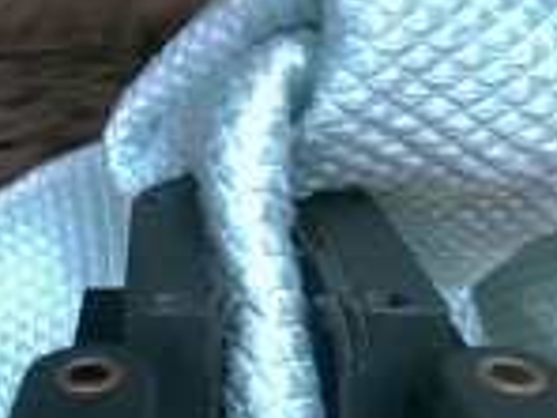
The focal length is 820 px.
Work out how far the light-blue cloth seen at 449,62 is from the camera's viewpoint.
It's about 8.2 cm away.
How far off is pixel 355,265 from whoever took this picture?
It's about 8.1 cm away.
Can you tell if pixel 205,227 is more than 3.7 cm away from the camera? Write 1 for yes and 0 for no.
1
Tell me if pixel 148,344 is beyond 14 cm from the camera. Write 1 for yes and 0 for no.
0
